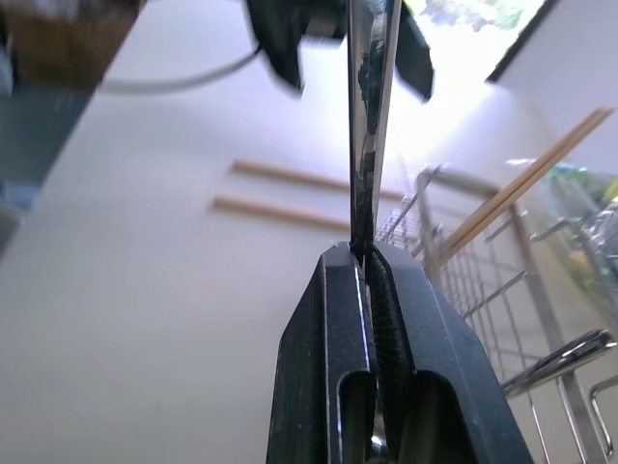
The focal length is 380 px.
From pixel column 347, row 289 to the shiny handle at column 367, row 116 it is 36 millimetres.
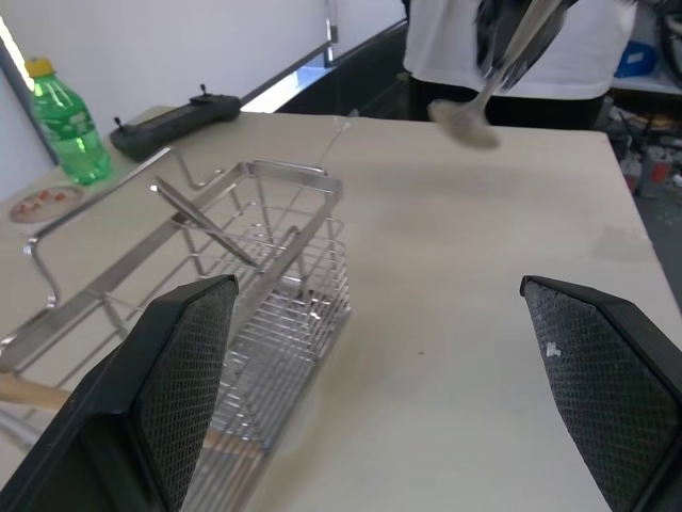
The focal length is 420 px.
From the thin metal utensil at column 204, row 219 to pixel column 230, row 493 it is 170 millimetres.
